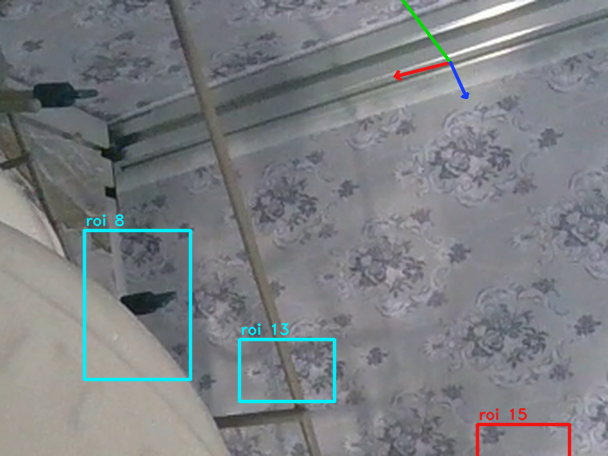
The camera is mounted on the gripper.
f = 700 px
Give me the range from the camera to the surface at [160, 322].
528 millimeters
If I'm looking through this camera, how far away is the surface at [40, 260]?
70 millimeters
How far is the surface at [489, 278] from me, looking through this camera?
452 millimeters
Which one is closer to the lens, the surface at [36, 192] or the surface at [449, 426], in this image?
the surface at [36, 192]
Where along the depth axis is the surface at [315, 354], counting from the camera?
483 millimeters
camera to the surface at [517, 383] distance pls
437 millimeters
